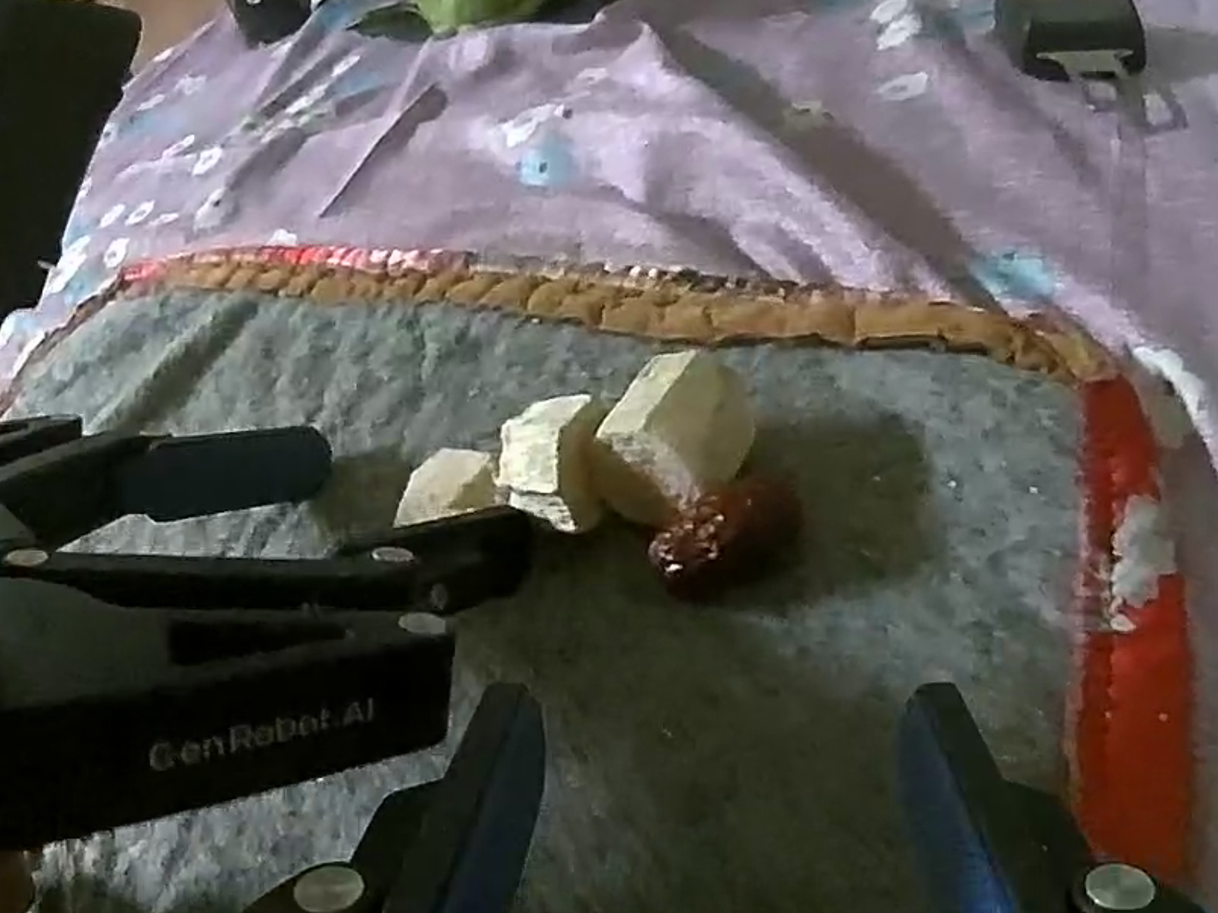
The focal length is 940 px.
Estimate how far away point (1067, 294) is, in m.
0.222
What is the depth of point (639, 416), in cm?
18.2
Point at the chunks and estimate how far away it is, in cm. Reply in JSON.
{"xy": [607, 457], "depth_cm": 18.5}
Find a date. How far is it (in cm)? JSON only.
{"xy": [722, 534], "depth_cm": 17.6}
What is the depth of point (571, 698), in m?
0.176
